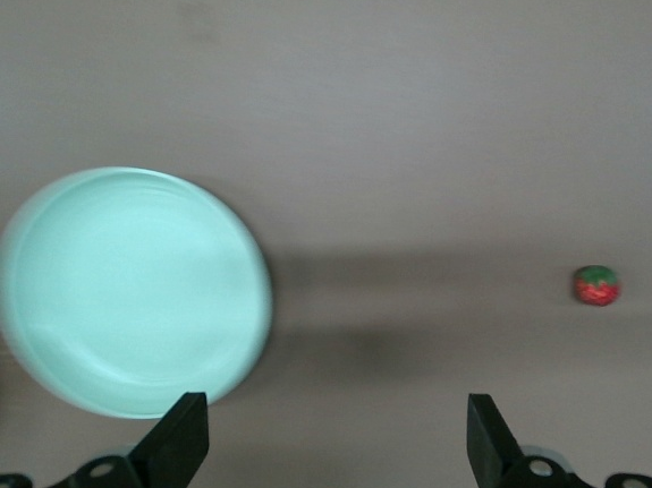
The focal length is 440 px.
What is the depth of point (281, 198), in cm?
35.0
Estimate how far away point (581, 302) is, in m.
0.365
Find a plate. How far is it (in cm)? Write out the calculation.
Pixel: (137, 297)
Edges: (136, 169), (136, 417)
Span in the image = 417 - 169 = 248 px
Physical span ≈ 19.8 cm
Distance from the camera = focal length * physical span / span in the image = 440 * 19.8 / 248 = 35.1 cm
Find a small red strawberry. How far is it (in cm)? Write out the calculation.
Pixel: (595, 282)
Edges: (575, 285), (619, 285)
Span in the image = 619 - 575 = 44 px
Physical span ≈ 3.4 cm
Distance from the camera = focal length * physical span / span in the image = 440 * 3.4 / 44 = 34.0 cm
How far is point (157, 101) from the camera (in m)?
0.338
